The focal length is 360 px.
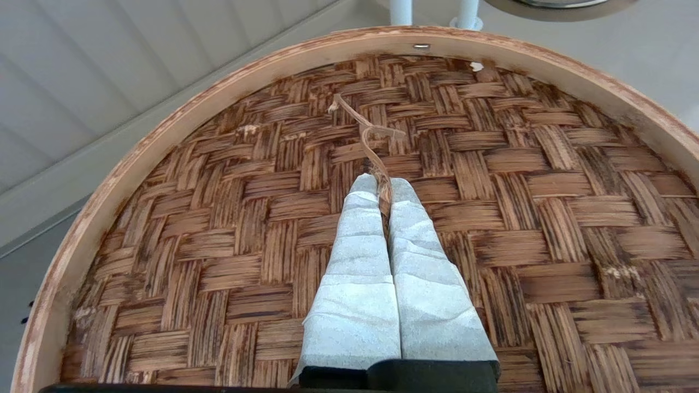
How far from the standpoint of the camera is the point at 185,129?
210 millimetres

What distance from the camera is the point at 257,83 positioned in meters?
0.226

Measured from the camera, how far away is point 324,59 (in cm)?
22.9

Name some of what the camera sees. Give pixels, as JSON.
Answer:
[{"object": "lid", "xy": [518, 180]}]
